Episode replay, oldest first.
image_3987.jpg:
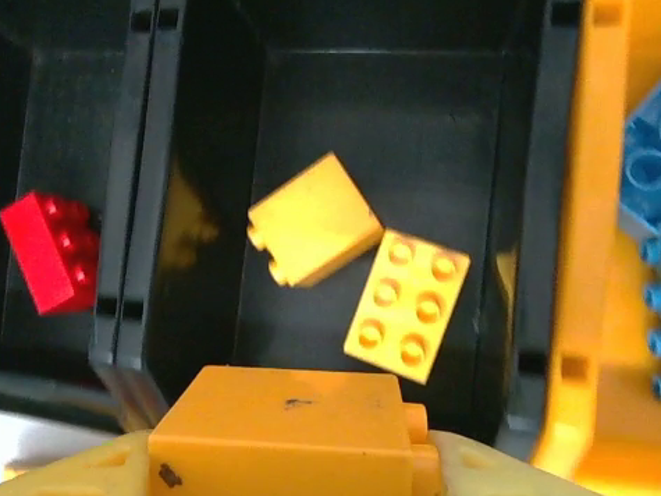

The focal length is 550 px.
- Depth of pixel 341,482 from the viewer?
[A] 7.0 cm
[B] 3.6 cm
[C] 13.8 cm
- A
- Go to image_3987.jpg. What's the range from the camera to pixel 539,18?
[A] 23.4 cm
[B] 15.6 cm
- B
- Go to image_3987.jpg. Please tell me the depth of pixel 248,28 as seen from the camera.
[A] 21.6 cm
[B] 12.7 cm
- A
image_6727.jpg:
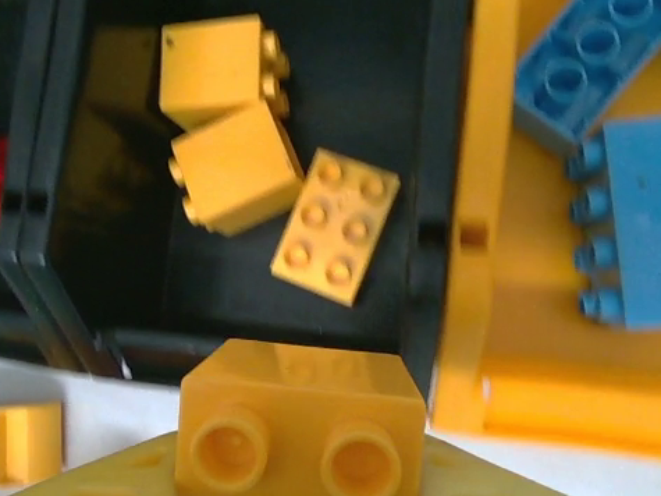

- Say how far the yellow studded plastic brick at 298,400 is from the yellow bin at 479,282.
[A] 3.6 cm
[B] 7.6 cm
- B
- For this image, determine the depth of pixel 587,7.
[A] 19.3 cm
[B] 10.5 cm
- A
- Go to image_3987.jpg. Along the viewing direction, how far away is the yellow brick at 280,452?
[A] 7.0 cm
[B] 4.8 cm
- A
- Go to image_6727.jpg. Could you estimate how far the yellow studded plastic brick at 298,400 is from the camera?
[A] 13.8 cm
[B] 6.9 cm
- B
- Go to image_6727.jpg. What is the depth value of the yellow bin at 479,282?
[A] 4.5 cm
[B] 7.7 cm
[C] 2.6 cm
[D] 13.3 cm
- D
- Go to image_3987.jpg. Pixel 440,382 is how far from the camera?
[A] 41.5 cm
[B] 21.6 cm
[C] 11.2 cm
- B
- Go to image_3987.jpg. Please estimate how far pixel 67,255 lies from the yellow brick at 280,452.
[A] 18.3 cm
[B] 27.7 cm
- A
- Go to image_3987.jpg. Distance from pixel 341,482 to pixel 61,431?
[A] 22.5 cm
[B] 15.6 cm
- A
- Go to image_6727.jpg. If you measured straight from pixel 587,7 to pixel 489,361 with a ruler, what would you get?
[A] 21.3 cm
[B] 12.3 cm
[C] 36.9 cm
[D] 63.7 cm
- B
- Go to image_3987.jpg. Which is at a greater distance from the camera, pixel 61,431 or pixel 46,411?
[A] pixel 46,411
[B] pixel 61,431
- B
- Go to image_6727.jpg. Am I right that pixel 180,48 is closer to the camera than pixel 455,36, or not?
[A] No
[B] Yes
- A
